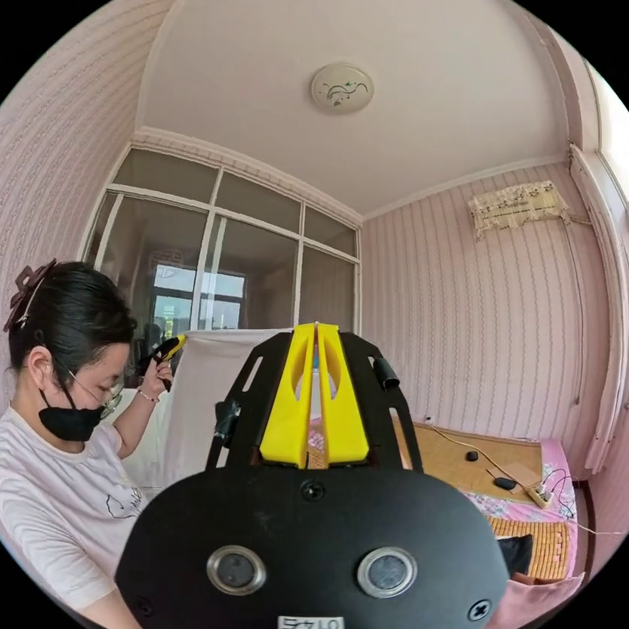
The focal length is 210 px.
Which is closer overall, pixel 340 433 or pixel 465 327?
pixel 340 433

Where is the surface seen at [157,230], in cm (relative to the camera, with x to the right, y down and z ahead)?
(-127.1, -69.3, 136.4)

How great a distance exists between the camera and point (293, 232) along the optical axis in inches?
85.09

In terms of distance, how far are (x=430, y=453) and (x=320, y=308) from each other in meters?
1.807

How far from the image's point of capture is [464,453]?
1.113 metres

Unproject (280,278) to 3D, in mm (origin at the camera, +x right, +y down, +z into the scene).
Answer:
(-343, -366, 2101)

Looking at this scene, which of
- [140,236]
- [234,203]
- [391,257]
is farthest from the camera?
[391,257]

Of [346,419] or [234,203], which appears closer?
[346,419]

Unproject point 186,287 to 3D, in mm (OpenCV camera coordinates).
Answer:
(-1040, -229, 1537)

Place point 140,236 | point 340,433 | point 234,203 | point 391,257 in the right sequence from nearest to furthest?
point 340,433 → point 140,236 → point 234,203 → point 391,257

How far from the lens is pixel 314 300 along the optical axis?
7.757ft

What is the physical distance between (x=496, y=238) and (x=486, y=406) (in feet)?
4.769

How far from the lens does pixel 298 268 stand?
221.0 centimetres

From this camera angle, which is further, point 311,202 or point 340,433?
point 311,202

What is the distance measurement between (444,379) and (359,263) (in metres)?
1.732

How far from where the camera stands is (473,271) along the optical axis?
5.103 feet

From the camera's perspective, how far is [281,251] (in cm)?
209.7

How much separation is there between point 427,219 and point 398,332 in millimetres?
1278

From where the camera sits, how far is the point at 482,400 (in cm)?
138.2

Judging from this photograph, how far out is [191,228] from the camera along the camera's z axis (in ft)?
5.056

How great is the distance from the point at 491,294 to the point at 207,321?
243.2 cm

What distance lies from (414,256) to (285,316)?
152.3 centimetres

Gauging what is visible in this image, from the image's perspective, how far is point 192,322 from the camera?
1.555 meters
